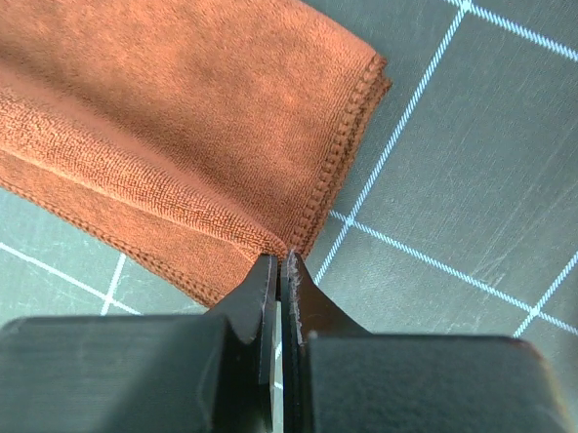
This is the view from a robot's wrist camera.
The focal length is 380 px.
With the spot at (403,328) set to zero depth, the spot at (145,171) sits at -0.044 metres.
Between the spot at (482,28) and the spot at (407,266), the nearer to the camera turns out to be the spot at (482,28).
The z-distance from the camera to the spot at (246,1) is 0.170 metres.
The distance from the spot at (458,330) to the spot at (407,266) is 0.045 metres.
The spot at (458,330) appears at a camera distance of 0.200 metres.
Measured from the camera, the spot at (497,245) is 0.187 metres away.
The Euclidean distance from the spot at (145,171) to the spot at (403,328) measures 0.152 metres.
